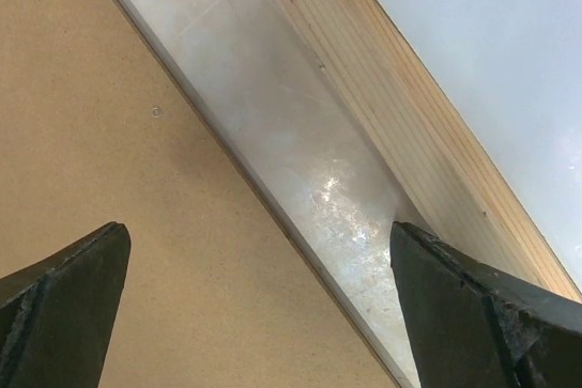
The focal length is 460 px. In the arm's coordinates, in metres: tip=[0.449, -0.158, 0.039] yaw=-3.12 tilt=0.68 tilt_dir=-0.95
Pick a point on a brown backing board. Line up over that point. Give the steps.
Brown backing board: pixel (23, 150)
Going straight down, the gripper lands at: (280, 212)
Offset right in the image ≈ -0.123 m
Offset up in the image ≈ 0.010 m
Image right, in the arm's axes = (cos(yaw), sin(yaw)) = (cos(-3.12), sin(-3.12)) = (-1.000, -0.022)
Image up, in the arm's axes = (-sin(yaw), cos(yaw)) = (0.022, -1.000)
Move = offset right × image right + offset up × image up = -0.123 × (-1.000, -0.022) + 0.010 × (0.022, -1.000) = (0.123, -0.007) m
Goal = tip + move = (0.449, -0.158) + (0.123, -0.007) = (0.572, -0.165) m
Distance to move = √(0.123² + (-0.007)²) = 0.123 m
Lined up to begin with (within 0.02 m)? 0.123 ≥ 0.02, so no
